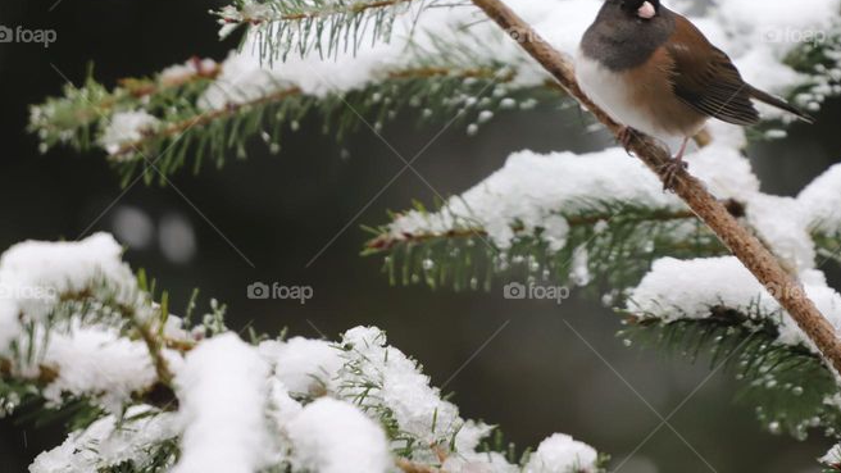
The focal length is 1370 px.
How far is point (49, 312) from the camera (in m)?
0.381
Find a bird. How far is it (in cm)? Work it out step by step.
Pixel: (660, 71)
Opposite edges: (594, 22), (809, 119)
Span in pixels = sqrt((809 - 594)^2 + (119 - 22)^2) = 236 px
Physical span ≈ 12.2 cm
Distance from the camera = focal length * physical span / span in pixels = 1370 * 12.2 / 236 = 70.8 cm
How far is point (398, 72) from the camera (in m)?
0.612
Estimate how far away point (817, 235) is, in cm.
57.3
